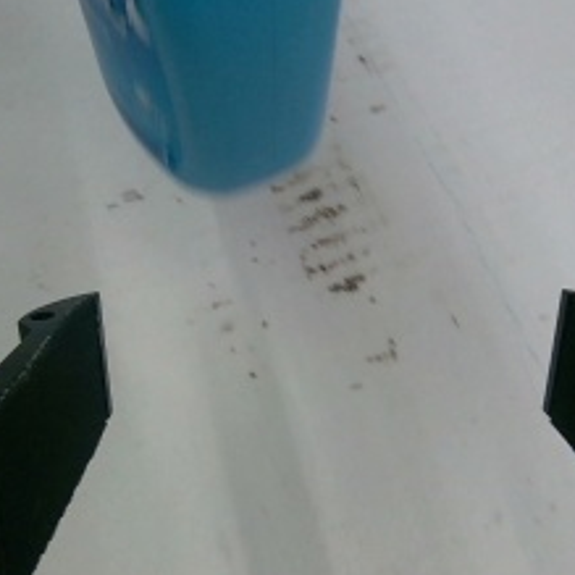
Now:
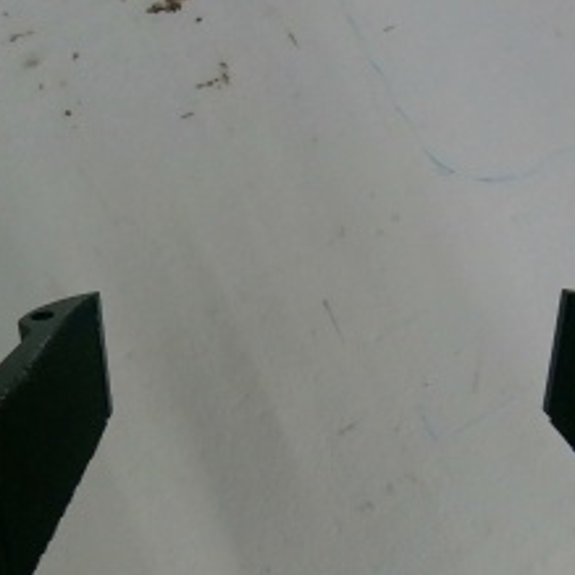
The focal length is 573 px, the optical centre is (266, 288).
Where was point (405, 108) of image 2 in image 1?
hidden
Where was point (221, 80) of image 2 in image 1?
[389, 355]
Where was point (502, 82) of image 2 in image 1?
out of view
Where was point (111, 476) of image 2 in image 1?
out of view
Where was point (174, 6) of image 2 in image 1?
[352, 286]
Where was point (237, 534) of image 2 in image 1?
out of view
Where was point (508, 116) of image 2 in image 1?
out of view
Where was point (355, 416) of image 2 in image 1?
out of view
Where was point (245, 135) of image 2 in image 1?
[408, 409]
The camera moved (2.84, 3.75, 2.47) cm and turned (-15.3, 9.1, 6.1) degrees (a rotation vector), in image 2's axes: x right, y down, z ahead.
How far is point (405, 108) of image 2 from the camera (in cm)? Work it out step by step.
In image 1: hidden, so can't triangulate
Estimated depth ≈ 22.0 cm
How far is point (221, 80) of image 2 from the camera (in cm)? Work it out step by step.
In image 1: (389, 355)
Lens distortion: small
Corrected for the turn = (389, 355) rotated by (15.3, -9.1, -6.1) degrees = (295, 193)
Disparity in y = 193 − 80 = 113 px
Pixels from centre = 193 − 288 = -95 px
Depth = (focal length × move down − pixels from centre × move ahead) ÷ disparity = (573 × 3.75 − (-95) × 2.47) ÷ 113 = (2148.75 − (-234.65)) ÷ 113 = 2383.4 ÷ 113 = 21.1 cm
